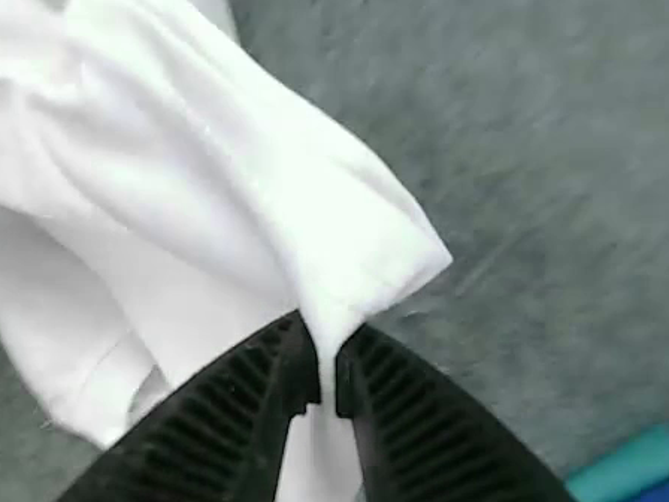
Estimate, in the real 3D scene, the distance from the spot at pixel (x=572, y=357) to the spot at pixel (x=487, y=203).
[A] 3 cm
[B] 14 cm
[C] 8 cm
[D] 5 cm
Answer: [C]
So how far away from us is the spot at pixel (x=294, y=66) in this picture?
[A] 111 cm
[B] 27 cm
[C] 55 cm
Answer: [B]
nearer the camera? the spot at pixel (x=505, y=457) or the spot at pixel (x=487, y=203)
[A] the spot at pixel (x=487, y=203)
[B] the spot at pixel (x=505, y=457)
Answer: [B]
the depth at the spot at pixel (x=572, y=357)?
[A] 21 cm
[B] 30 cm
Answer: [B]
The spot at pixel (x=496, y=266) — depth?
[A] 128 cm
[B] 61 cm
[C] 29 cm
Answer: [C]
What's the camera's distance to the spot at pixel (x=344, y=67)?
[A] 49 cm
[B] 27 cm
Answer: [B]
